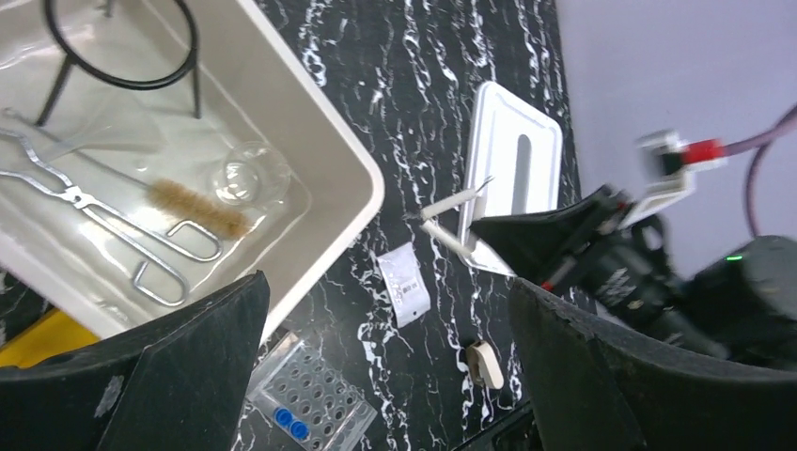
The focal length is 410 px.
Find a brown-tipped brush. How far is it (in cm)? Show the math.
Position in the image: (173, 197)
Edges: (151, 187), (246, 232)
Apparent size = sqrt((246 - 151)^2 + (232 - 187)^2) = 105 px
True size ≈ 9.3 cm
Distance from the camera = focal length * true size / apparent size = 410 * 9.3 / 105 = 36.3 cm
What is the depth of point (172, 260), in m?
0.368
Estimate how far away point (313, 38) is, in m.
0.467
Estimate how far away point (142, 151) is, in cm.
35.9
